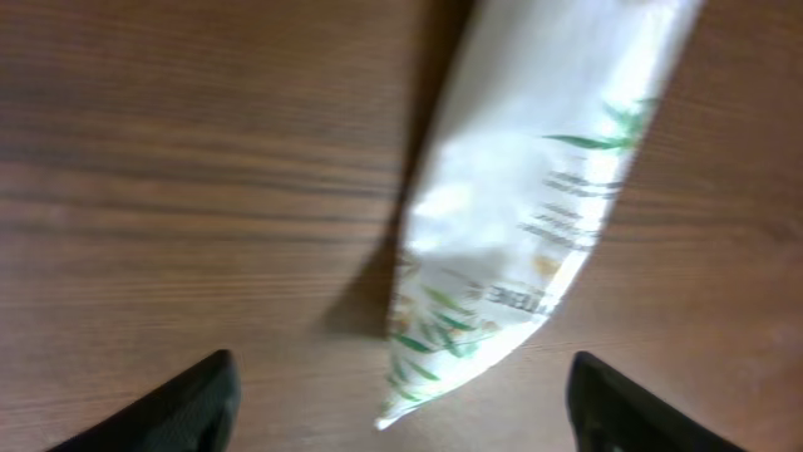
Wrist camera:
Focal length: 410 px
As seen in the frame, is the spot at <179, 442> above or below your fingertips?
below

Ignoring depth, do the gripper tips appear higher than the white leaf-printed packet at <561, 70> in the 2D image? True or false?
false

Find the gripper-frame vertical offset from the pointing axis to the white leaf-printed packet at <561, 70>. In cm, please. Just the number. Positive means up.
+6.3

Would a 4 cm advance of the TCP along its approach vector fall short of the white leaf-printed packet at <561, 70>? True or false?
true

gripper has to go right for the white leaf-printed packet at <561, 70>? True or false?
true

